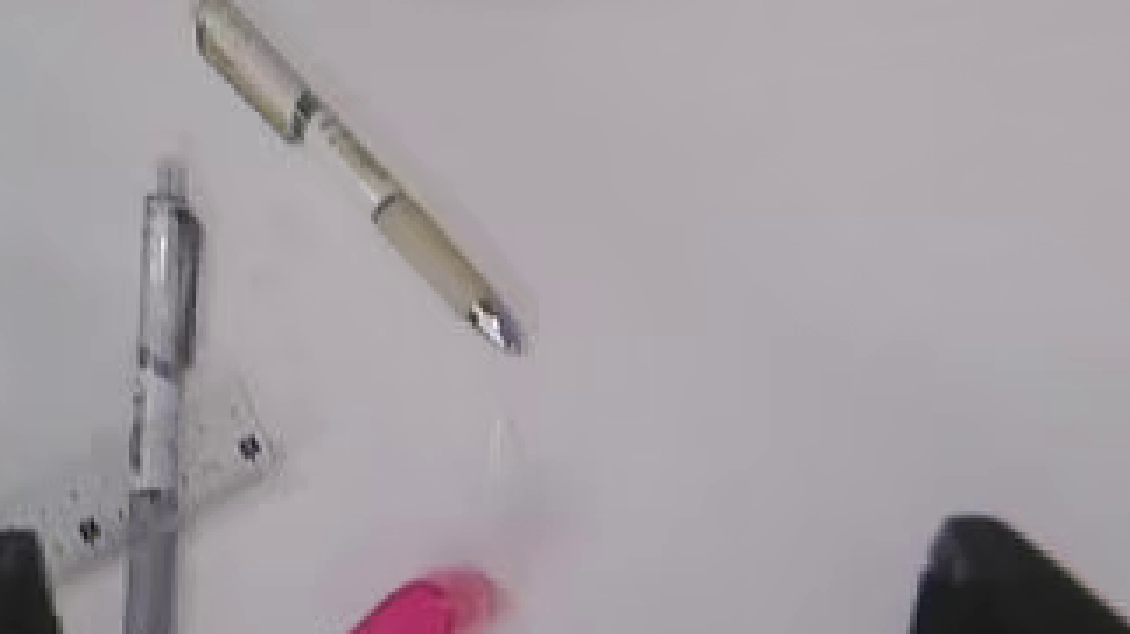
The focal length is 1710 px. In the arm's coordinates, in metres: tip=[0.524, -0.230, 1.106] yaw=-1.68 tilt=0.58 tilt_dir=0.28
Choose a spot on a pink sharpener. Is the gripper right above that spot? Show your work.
Pink sharpener: pixel (407, 632)
Where the gripper would land: (758, 436)
Gap right in the image ≈ -0.084 m
Gap up in the image ≈ -0.045 m
Image right, in the arm's axes = (cos(yaw), sin(yaw)) = (cos(-1.68), sin(-1.68)) = (-0.109, -0.994)
Image up, in the arm's axes = (-sin(yaw), cos(yaw)) = (0.994, -0.109)
Move = gap right × image right + gap up × image up = -0.084 × (-0.109, -0.994) + (-0.045) × (0.994, -0.109) = (-0.036, 0.088) m
Target = tip + move = (0.524, -0.230) + (-0.036, 0.088) = (0.488, -0.142) m
Length of the move = √((-0.036)² + 0.088²) = 0.095 m
Lined up (within 0.02 m)? 0.095 ≥ 0.02, so no
